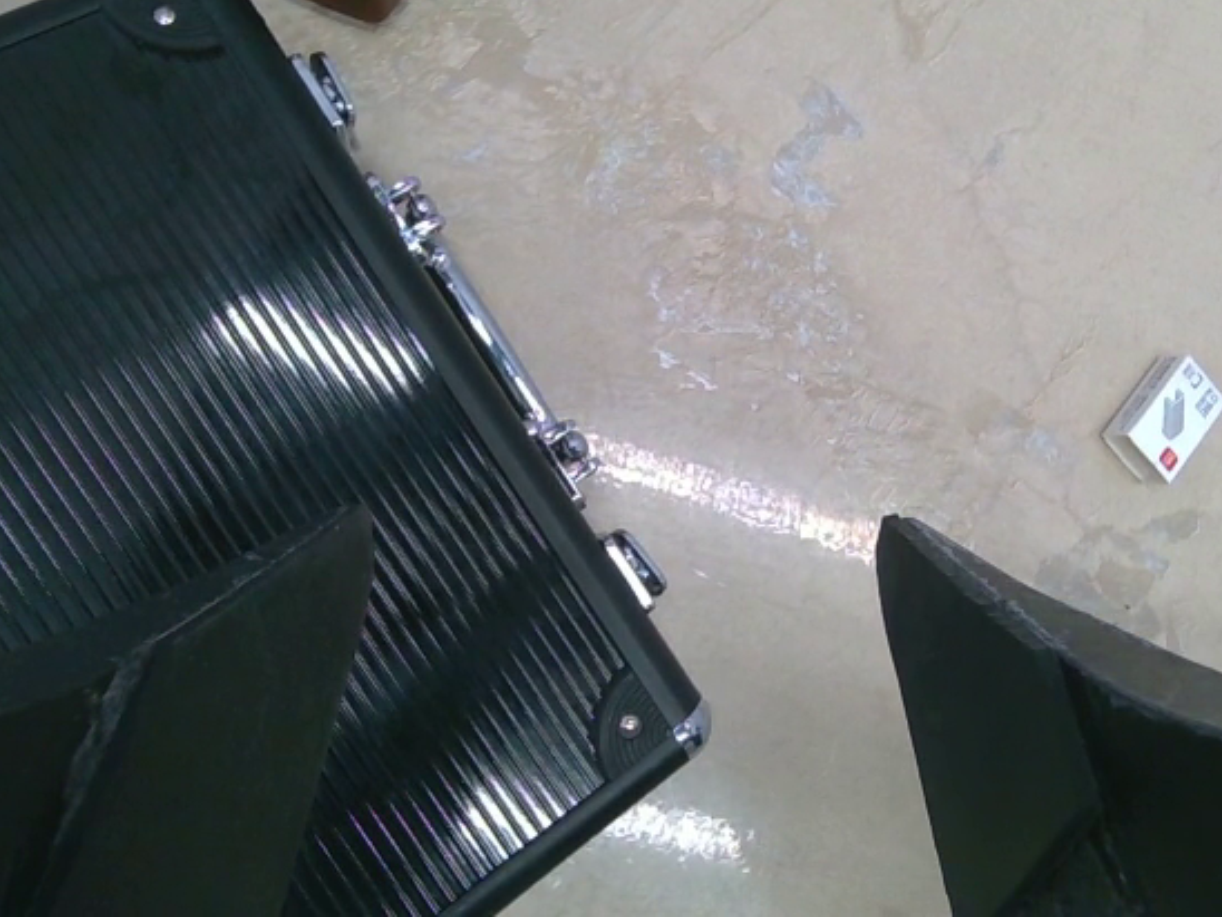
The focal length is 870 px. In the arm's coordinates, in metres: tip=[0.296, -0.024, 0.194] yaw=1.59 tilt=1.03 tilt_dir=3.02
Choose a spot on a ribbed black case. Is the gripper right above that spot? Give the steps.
Ribbed black case: pixel (204, 358)
Going straight down, the gripper lands at: (548, 536)
Error right in the image ~ -0.099 m
Error up in the image ~ 0.049 m
Image right, in the arm's axes = (cos(yaw), sin(yaw)) = (cos(1.59), sin(1.59)) = (-0.019, 1.000)
Image up, in the arm's axes = (-sin(yaw), cos(yaw)) = (-1.000, -0.019)
Move = error right * image right + error up * image up = -0.099 * (-0.019, 1.000) + 0.049 * (-1.000, -0.019) = (-0.047, -0.100) m
Goal = tip + move = (0.296, -0.024) + (-0.047, -0.100) = (0.249, -0.124) m
Length of the move = sqrt((-0.047)**2 + (-0.100)**2) = 0.110 m
Lined up (within 0.02 m)? 0.110 >= 0.02, so no
